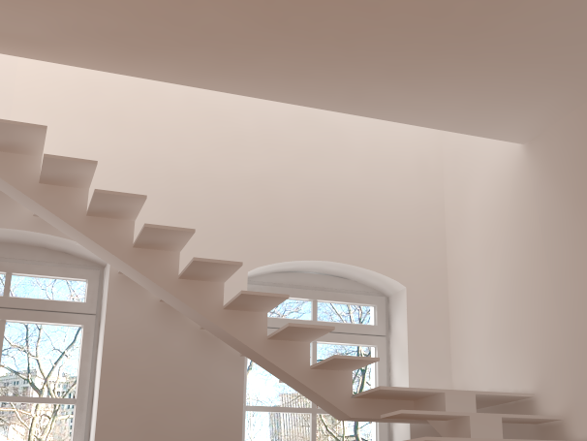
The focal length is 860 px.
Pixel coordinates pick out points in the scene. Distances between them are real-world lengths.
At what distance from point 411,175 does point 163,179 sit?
6.79ft

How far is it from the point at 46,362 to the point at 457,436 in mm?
4130

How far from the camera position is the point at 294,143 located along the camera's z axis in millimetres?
6879

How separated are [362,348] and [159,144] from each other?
135 inches

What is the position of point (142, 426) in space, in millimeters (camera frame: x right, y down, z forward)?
(-1005, 1383, 5853)

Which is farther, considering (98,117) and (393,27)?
(98,117)

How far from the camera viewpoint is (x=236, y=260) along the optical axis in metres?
6.42

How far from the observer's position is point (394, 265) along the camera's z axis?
683 cm

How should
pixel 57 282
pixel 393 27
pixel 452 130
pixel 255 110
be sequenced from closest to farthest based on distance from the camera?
pixel 393 27 → pixel 452 130 → pixel 255 110 → pixel 57 282

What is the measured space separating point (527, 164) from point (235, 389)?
2.61m

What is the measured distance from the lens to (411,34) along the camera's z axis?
15.4 ft

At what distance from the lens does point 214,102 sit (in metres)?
6.76

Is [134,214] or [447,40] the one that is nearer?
[447,40]

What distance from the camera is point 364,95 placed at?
17.8ft

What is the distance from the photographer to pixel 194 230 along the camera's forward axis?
5.20 metres

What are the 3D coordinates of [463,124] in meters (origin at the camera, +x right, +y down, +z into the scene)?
(1.16, -0.65, 5.78)

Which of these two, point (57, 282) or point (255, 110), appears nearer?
point (255, 110)

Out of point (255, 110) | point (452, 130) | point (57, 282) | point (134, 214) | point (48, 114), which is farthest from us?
point (57, 282)

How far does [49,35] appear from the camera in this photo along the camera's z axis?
4833mm

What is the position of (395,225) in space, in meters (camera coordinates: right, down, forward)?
(0.83, 0.04, 6.95)

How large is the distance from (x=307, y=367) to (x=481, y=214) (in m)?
1.92

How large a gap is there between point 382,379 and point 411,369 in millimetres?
347

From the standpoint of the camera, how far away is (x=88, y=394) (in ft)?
20.2
